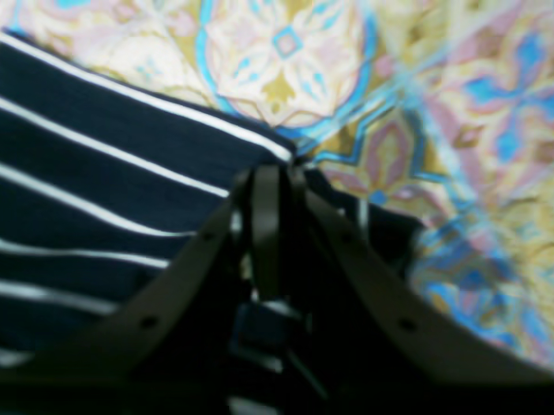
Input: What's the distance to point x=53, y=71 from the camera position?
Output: Around 14.2cm.
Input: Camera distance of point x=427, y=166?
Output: Around 16.1cm.
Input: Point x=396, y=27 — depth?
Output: Around 15.5cm.
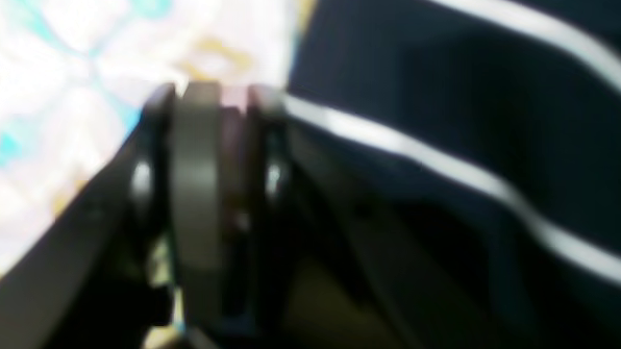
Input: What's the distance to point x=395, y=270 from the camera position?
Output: Around 7.4cm.
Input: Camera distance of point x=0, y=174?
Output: Around 12.3cm.
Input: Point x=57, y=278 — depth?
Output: Around 6.7cm.
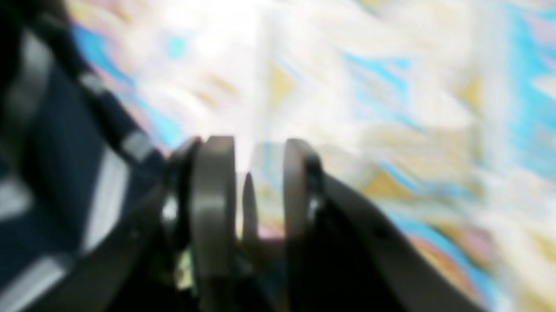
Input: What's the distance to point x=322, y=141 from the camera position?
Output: Around 15.8cm.
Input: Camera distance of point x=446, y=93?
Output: Around 16.2cm.
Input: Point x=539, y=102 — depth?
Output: Around 16.3cm.
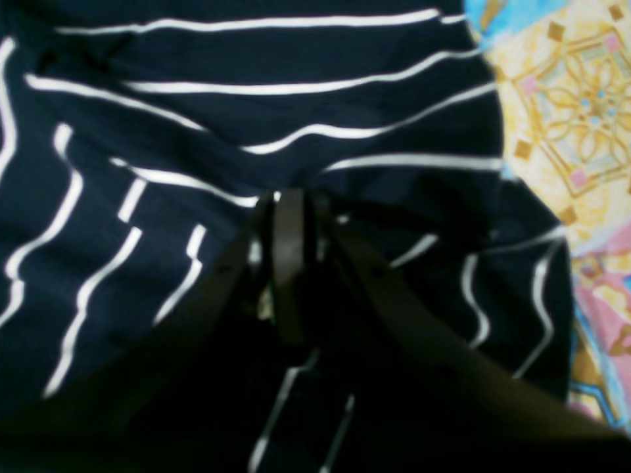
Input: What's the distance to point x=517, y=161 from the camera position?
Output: Around 15.2cm.
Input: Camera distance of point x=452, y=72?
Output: Around 14.9cm.
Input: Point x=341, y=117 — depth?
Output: Around 14.3cm.
